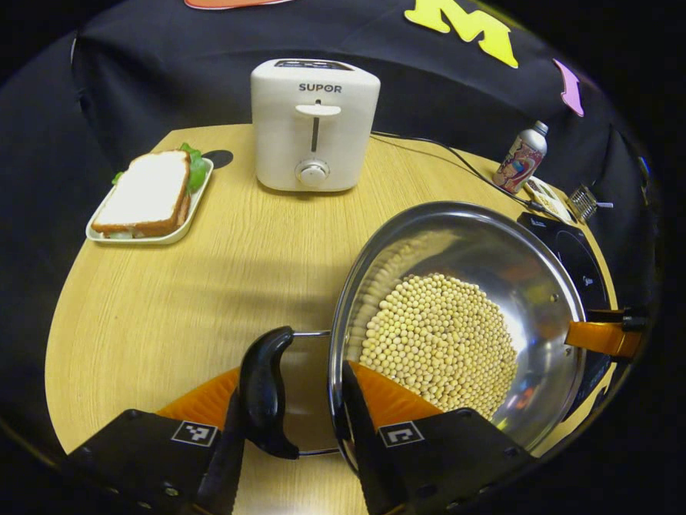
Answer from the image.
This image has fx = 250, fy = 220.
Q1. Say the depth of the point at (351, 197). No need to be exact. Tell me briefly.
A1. Somewhere near 27 cm.

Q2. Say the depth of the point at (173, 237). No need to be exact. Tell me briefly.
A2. Somewhere near 18 cm.

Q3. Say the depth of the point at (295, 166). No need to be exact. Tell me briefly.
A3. Somewhere near 22 cm.

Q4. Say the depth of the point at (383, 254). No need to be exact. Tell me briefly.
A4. Somewhere near 17 cm.

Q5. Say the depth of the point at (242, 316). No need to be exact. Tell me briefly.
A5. Somewhere near 17 cm.

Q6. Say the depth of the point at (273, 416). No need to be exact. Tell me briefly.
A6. Somewhere near 9 cm.

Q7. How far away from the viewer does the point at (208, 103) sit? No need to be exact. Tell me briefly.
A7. Estimated at 34 cm.

